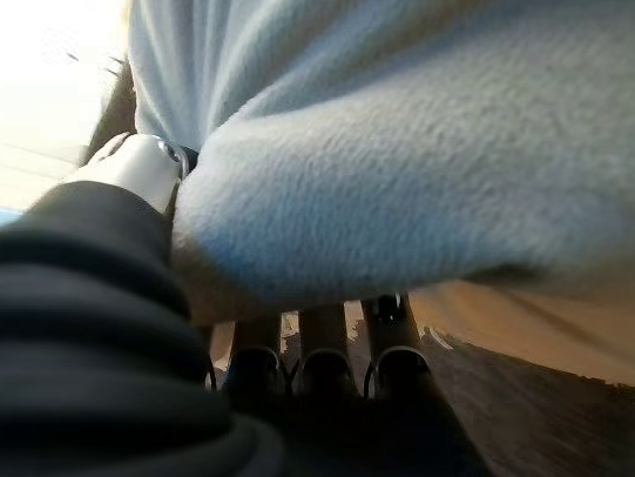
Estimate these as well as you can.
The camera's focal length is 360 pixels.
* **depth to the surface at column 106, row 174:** 66 millimetres
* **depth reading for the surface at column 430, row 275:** 65 millimetres
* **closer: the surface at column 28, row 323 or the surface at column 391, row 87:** the surface at column 28, row 323
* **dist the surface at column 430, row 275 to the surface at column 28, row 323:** 59 millimetres
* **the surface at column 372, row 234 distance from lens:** 64 millimetres
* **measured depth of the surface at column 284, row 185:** 65 millimetres
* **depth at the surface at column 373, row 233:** 64 millimetres
